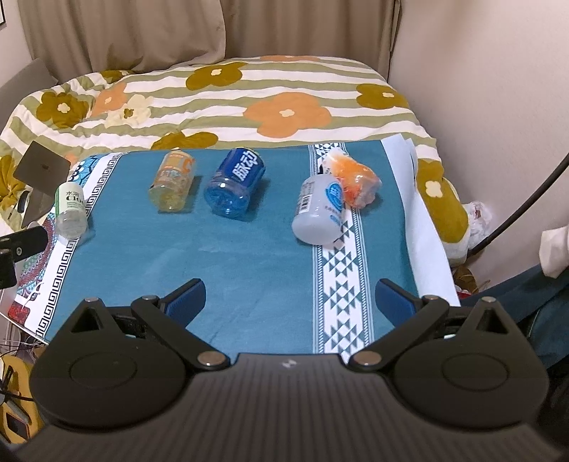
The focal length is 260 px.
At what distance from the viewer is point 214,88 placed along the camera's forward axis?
0.941m

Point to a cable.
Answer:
[530,201]

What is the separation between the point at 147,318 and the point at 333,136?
2.483 feet

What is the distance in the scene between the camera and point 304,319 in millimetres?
288

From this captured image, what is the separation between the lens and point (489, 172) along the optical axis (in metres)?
0.623

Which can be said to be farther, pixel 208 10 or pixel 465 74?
pixel 208 10

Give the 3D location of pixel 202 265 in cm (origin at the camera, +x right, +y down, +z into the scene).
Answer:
(-11.0, 5.5, 32.8)

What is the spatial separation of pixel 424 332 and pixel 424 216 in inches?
10.71

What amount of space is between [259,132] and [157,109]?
1.596ft

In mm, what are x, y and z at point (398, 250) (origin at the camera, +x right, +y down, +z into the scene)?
(150, 37, 336)

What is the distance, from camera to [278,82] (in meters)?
0.948

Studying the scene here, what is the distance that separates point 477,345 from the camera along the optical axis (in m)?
0.052

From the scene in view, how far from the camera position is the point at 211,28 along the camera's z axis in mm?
982

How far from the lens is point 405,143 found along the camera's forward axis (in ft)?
1.413

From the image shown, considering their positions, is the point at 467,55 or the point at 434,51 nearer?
the point at 467,55

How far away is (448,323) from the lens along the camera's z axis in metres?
0.078

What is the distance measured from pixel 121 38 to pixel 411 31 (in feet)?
5.059

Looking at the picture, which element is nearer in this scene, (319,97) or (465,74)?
(465,74)
